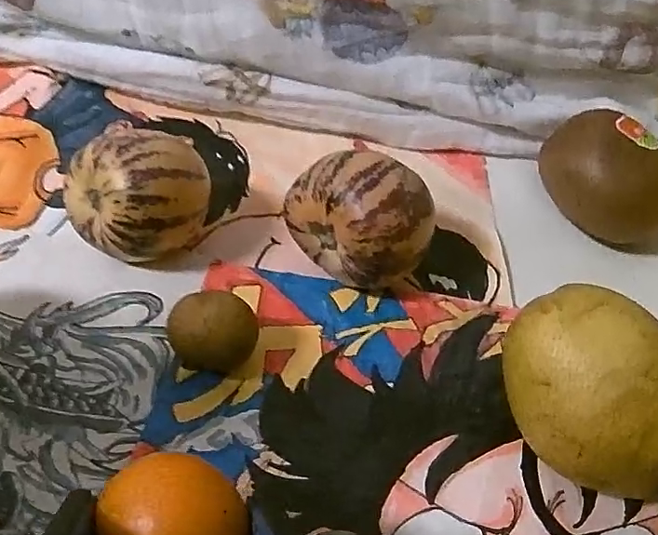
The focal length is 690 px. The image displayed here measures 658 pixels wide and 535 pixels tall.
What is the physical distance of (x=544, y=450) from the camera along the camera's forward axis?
0.190m

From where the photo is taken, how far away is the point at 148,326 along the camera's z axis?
237 millimetres

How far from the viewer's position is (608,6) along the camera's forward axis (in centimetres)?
27.9

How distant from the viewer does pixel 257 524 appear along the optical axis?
0.120 metres

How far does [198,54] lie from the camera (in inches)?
12.36

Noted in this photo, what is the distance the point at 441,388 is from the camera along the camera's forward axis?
0.225 meters

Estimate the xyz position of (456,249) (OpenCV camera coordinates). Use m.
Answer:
(0.053, -0.008, 0.283)

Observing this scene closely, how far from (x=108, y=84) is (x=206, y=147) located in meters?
0.063

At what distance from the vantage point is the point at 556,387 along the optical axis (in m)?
0.183

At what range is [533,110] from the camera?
1.036 feet

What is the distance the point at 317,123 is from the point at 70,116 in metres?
0.121

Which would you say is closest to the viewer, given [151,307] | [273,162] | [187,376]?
[187,376]

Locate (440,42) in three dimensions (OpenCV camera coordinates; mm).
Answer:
(53, -101, 301)

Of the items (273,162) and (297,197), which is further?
(273,162)

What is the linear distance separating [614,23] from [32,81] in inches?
11.29

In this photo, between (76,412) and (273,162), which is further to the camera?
(273,162)

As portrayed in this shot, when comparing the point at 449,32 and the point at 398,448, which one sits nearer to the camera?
the point at 398,448

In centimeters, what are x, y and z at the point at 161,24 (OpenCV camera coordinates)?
(-7.4, -11.6, 30.8)

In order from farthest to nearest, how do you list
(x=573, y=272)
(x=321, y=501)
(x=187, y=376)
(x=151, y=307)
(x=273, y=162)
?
(x=273, y=162) > (x=573, y=272) > (x=151, y=307) > (x=187, y=376) > (x=321, y=501)

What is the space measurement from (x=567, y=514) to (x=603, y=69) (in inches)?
8.09

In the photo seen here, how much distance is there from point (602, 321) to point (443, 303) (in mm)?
81

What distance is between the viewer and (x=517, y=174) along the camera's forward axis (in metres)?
0.325

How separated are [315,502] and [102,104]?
23.2 centimetres
